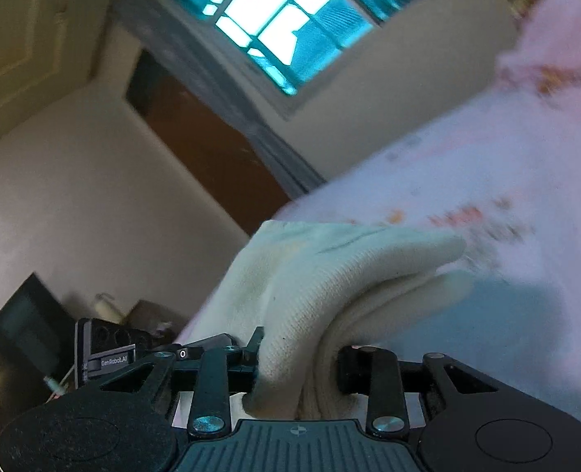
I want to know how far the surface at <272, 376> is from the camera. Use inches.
3.8
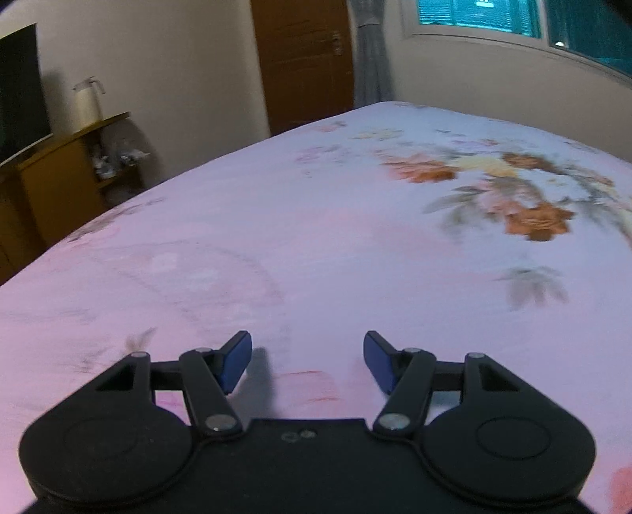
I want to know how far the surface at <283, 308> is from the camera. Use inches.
7.0
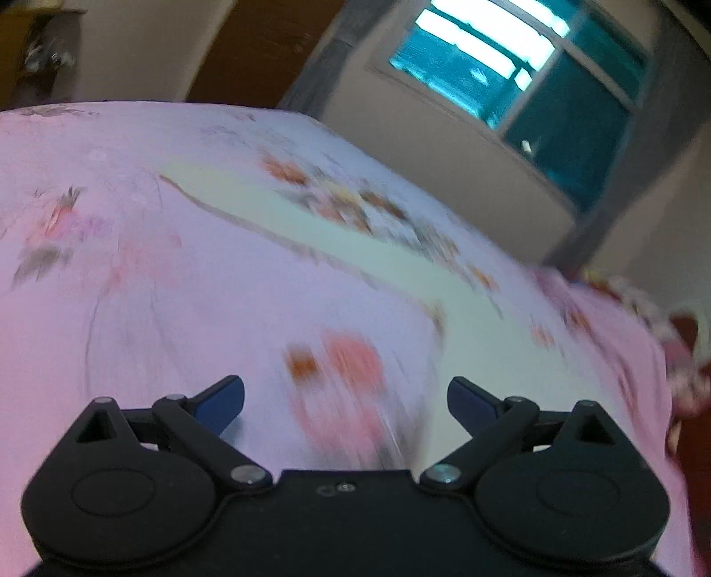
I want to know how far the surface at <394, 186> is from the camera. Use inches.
36.3
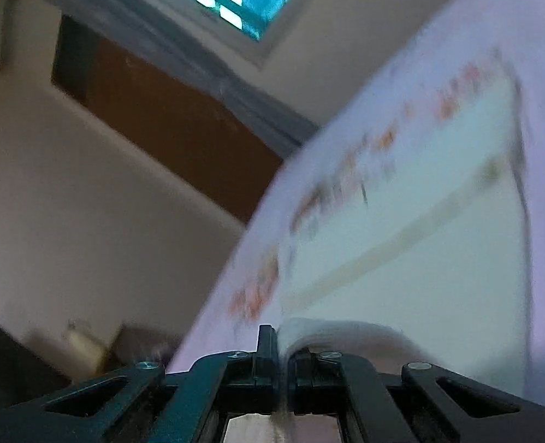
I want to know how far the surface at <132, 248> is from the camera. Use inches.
100.0
